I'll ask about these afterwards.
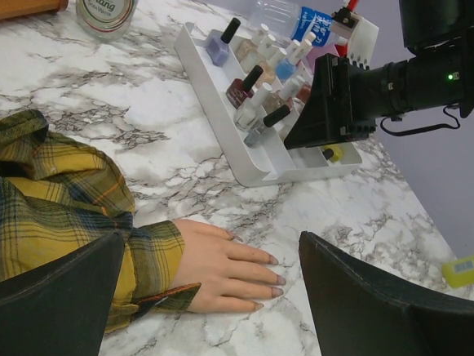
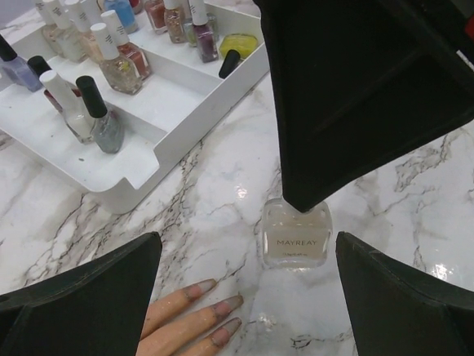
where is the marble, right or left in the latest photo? right
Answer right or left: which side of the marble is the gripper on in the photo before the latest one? right
